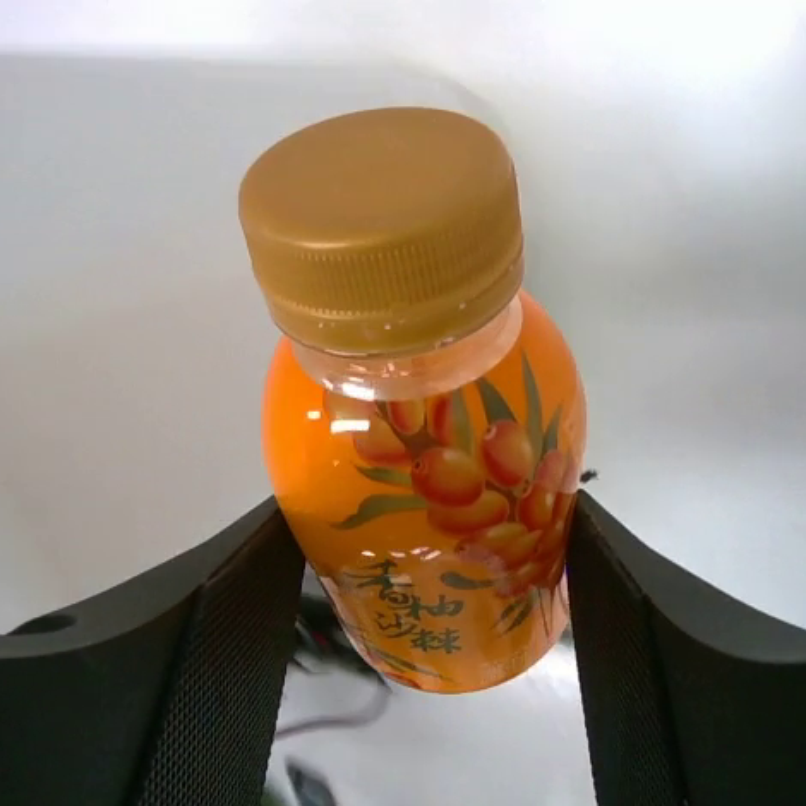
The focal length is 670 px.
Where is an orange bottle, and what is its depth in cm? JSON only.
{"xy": [426, 398], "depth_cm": 9.8}
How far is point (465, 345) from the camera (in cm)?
9.4
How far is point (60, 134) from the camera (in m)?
0.574
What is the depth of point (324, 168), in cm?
9.5
